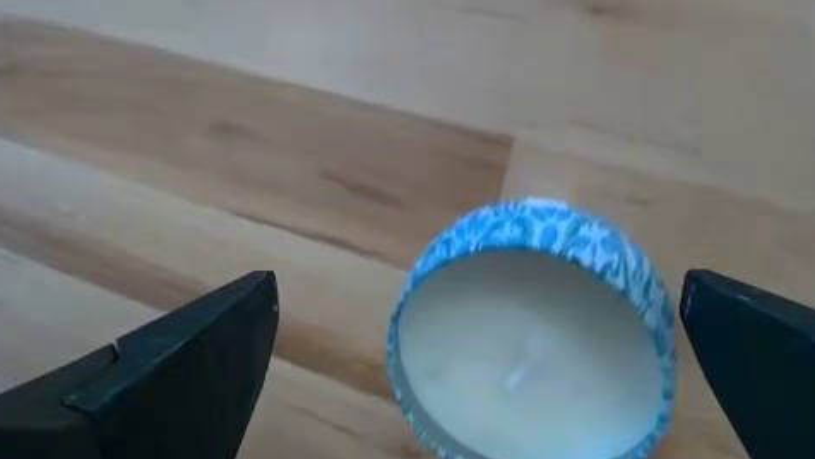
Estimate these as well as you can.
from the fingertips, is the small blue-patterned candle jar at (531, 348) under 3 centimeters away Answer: Yes.
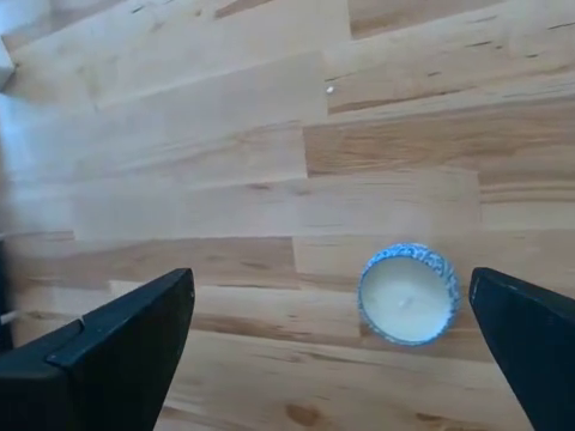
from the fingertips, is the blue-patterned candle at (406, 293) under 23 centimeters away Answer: Yes.
